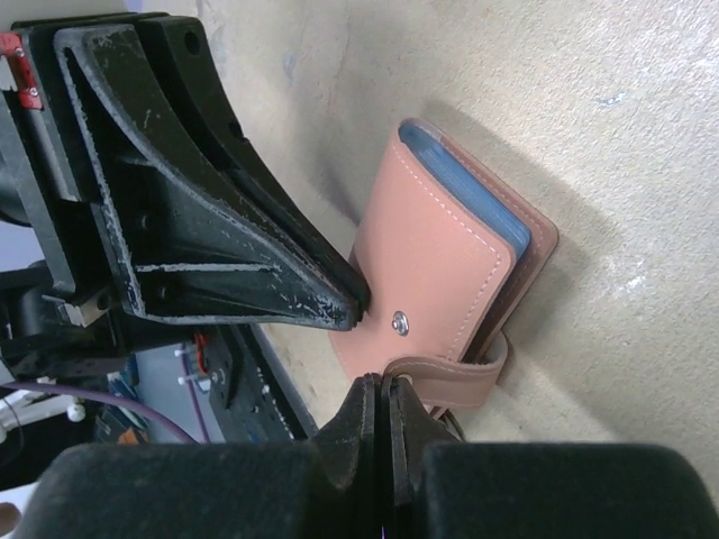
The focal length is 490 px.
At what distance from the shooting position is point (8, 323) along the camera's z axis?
36.2 cm

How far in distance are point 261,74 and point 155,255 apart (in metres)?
0.161

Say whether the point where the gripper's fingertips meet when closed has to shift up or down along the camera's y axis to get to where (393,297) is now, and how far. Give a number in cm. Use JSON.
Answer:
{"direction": "up", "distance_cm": 2.8}

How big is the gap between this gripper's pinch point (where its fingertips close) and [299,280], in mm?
54

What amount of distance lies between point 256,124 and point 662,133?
25.0cm

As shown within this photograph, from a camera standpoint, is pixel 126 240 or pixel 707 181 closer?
pixel 707 181

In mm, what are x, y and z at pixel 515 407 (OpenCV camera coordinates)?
(54, 48, 165)

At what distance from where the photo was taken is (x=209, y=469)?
3.4 centimetres

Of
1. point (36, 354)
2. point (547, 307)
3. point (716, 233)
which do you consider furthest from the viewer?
point (36, 354)

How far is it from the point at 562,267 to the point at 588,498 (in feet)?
0.398

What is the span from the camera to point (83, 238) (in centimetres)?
18.0

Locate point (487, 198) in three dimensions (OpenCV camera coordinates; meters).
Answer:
(0.041, -0.023, 0.154)

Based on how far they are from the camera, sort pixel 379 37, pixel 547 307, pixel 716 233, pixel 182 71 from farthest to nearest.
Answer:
pixel 379 37 → pixel 182 71 → pixel 547 307 → pixel 716 233

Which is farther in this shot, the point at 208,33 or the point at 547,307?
the point at 208,33

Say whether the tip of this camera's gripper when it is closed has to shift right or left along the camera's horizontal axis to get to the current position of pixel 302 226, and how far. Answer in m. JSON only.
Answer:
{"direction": "left", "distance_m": 0.028}

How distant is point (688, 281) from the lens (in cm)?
11.2

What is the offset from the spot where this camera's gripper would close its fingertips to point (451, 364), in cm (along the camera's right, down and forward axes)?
(2.1, -0.8, 0.4)

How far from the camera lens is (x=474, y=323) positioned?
141mm

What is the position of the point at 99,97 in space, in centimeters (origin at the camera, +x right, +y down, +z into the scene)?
(-7.6, -5.0, 14.7)

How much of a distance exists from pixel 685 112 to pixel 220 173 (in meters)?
0.140

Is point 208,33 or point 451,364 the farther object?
point 208,33

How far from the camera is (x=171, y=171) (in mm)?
157

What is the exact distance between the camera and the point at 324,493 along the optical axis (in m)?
0.042

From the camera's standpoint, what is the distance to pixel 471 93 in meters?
0.162

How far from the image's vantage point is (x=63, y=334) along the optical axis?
373mm

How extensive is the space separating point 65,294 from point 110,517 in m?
0.171

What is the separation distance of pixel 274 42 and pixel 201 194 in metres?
0.154
